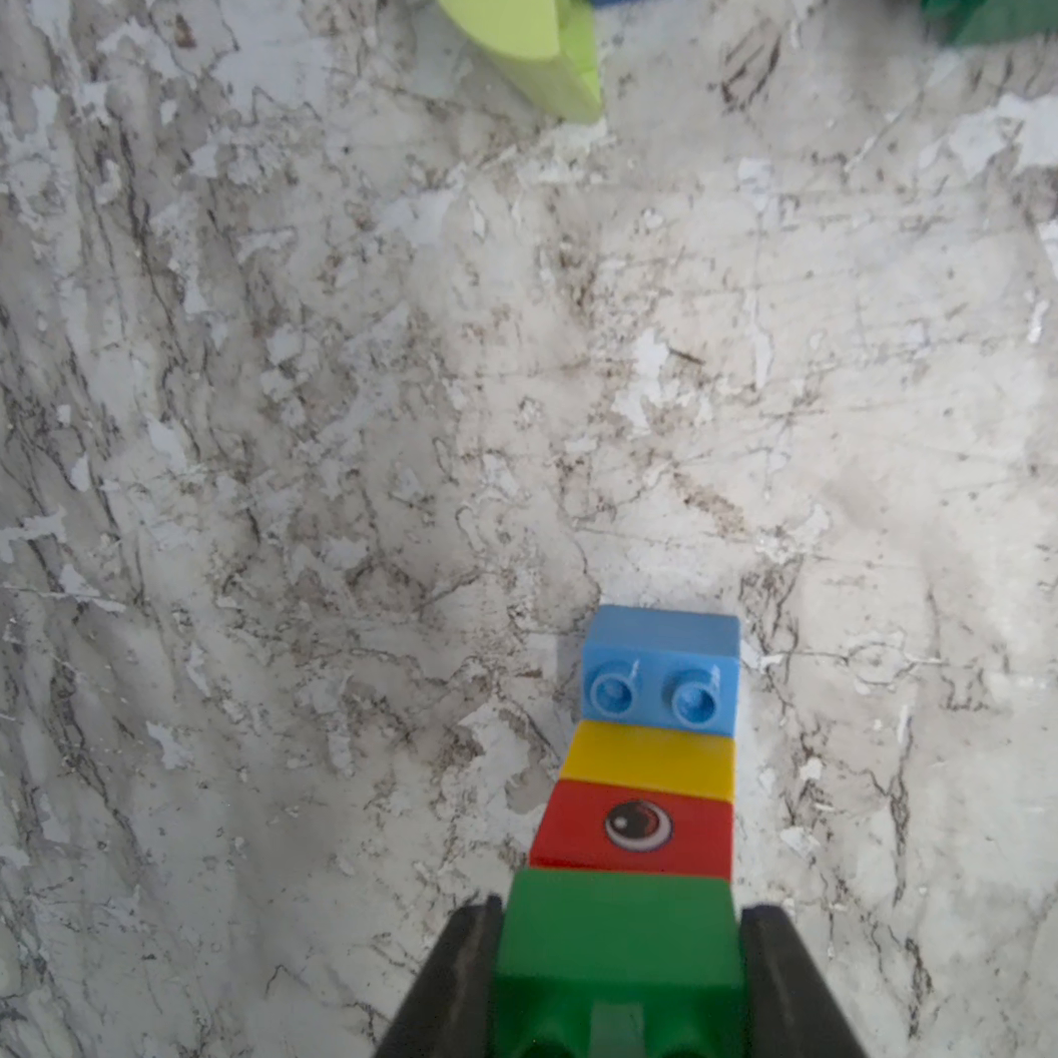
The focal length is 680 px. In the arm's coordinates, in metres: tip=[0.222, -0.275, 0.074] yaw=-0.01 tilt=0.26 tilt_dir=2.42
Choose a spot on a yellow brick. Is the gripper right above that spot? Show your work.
Yellow brick: at (651, 758)
Spot straight below the gripper: (604, 933)
Offset right in the image ≈ 0.003 m
Offset up in the image ≈ 0.008 m
Image right, in the arm's axes = (cos(yaw), sin(yaw)) = (cos(-0.01), sin(-0.01)) = (1.000, -0.010)
Image up, in the arm's axes = (-sin(yaw), cos(yaw)) = (0.010, 1.000)
Move = offset right · image right + offset up · image up = 0.003 · (1.000, -0.010) + 0.008 · (0.010, 1.000) = (0.003, 0.008) m
Goal = tip + move = (0.222, -0.275) + (0.003, 0.008) = (0.225, -0.267) m
Length of the move = √(0.003² + 0.008²) = 0.009 m
Lined up (within 0.02 m)? 0.009 < 0.02, so yes
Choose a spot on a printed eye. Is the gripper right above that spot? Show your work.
Printed eye: at (638, 826)
Spot straight below the gripper: (604, 933)
Offset right in the image ≈ 0.003 m
Offset up in the image ≈ 0.008 m
Image right, in the arm's axes = (cos(yaw), sin(yaw)) = (cos(-0.01), sin(-0.01)) = (1.000, -0.010)
Image up, in the arm's axes = (-sin(yaw), cos(yaw)) = (0.010, 1.000)
Move = offset right · image right + offset up · image up = 0.003 · (1.000, -0.010) + 0.008 · (0.010, 1.000) = (0.003, 0.008) m
Goal = tip + move = (0.222, -0.275) + (0.003, 0.008) = (0.225, -0.267) m
Length of the move = √(0.003² + 0.008²) = 0.009 m
Lined up (within 0.02 m)? 0.009 < 0.02, so yes
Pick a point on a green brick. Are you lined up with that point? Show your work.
Green brick: at (618, 959)
Spot straight below the gripper: (604, 933)
Offset right in the image ≈ 0.006 m
Offset up in the image ≈ 0.017 m, after correcting for the viewing angle (in raw pixels, the point is below the landing spot)
Image right, in the arm's axes = (cos(yaw), sin(yaw)) = (cos(-0.01), sin(-0.01)) = (1.000, -0.010)
Image up, in the arm's axes = (-sin(yaw), cos(yaw)) = (0.010, 1.000)
Move = offset right · image right + offset up · image up = 0.006 · (1.000, -0.010) + 0.017 · (0.010, 1.000) = (0.006, 0.017) m
Goal = tip + move = (0.222, -0.275) + (0.006, 0.017) = (0.228, -0.258) m
Length of the move = √(0.006² + 0.017²) = 0.018 m
Lined up (within 0.02 m)? 0.018 < 0.02, so yes
